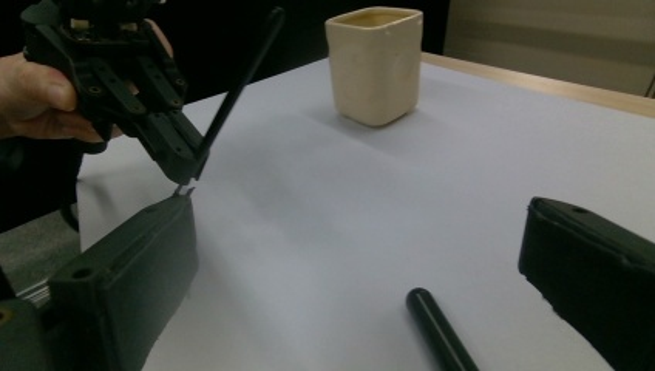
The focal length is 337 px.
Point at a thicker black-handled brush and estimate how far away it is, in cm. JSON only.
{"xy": [440, 328], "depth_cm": 17.3}
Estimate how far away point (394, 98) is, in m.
0.364
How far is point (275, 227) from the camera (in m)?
0.271
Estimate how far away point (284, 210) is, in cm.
28.6
